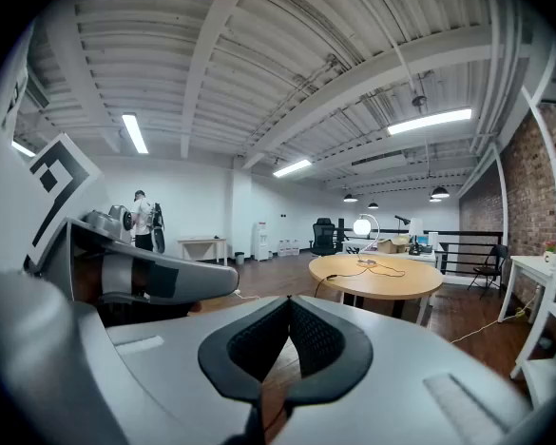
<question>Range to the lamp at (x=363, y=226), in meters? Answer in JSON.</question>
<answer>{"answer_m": 0.957}</answer>
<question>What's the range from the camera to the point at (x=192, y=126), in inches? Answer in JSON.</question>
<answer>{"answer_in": 95.2}</answer>
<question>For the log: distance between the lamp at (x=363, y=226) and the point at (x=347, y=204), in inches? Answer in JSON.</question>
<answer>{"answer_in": 214.0}</answer>
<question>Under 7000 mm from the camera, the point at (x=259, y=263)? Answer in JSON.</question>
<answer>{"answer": true}</answer>
